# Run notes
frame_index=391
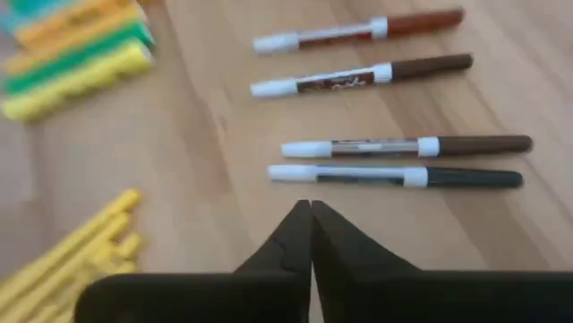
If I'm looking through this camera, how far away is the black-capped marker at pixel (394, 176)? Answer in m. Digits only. 0.168
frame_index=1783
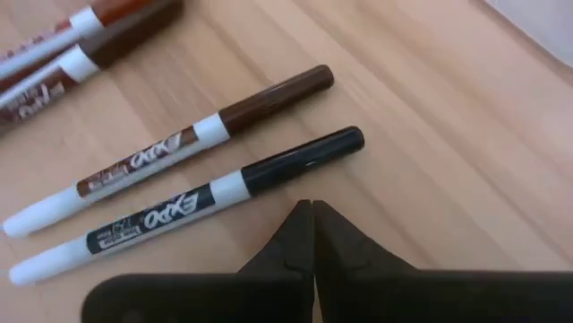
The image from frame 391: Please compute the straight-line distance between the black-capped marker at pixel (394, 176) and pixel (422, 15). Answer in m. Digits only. 0.111
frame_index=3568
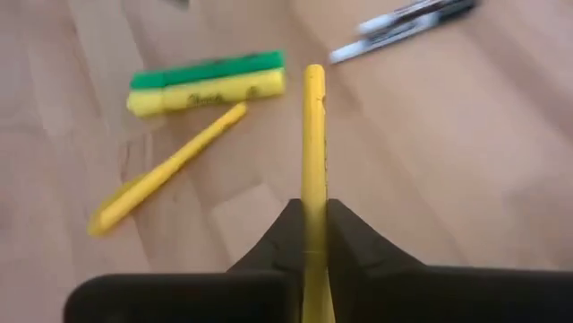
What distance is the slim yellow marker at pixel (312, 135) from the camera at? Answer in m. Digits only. 0.112
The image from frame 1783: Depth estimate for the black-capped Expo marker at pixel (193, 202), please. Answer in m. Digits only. 0.100
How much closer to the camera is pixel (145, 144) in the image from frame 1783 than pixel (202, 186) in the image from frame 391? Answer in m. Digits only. 0.075
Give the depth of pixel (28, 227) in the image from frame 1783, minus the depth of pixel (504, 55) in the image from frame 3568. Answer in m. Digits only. -0.125
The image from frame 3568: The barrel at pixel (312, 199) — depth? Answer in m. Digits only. 0.100
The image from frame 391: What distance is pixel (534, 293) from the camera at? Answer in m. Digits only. 0.036
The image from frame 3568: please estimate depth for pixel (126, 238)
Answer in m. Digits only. 0.198
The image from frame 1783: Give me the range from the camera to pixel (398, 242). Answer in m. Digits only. 0.103
